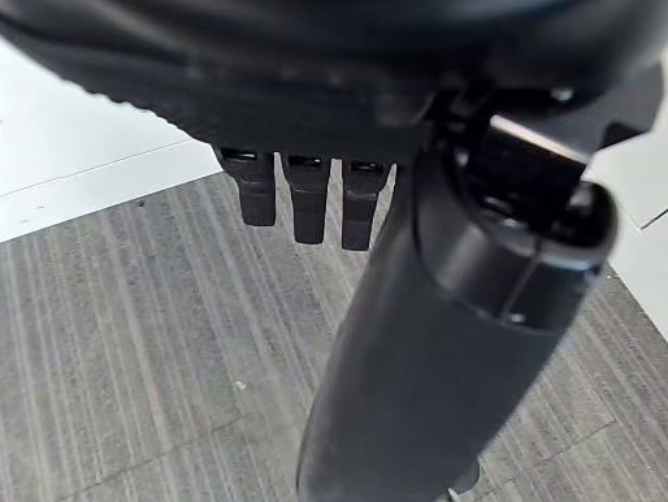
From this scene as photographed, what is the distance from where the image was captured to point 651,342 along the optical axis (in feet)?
1.99

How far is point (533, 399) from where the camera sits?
0.58 metres

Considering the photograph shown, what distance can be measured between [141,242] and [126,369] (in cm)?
21.5

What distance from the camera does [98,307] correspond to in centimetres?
68.1

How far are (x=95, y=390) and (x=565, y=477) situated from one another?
0.70 metres

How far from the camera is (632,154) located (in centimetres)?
54.5

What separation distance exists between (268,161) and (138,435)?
0.62m

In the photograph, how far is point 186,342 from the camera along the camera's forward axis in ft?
2.14

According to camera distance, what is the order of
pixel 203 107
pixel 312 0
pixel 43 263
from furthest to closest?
pixel 43 263 → pixel 203 107 → pixel 312 0

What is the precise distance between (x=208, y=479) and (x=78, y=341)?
0.977 feet

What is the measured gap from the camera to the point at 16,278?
27.94 inches

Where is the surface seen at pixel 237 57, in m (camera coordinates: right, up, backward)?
(-0.013, 0.026, -0.054)

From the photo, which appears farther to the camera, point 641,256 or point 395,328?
point 641,256

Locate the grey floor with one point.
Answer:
(96, 341)

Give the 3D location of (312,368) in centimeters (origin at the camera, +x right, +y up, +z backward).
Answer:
(-3.3, -18.4, -62.4)

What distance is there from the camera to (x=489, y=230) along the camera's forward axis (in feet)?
0.15

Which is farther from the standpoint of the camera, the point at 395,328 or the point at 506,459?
the point at 506,459

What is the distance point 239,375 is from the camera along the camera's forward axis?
0.63 meters
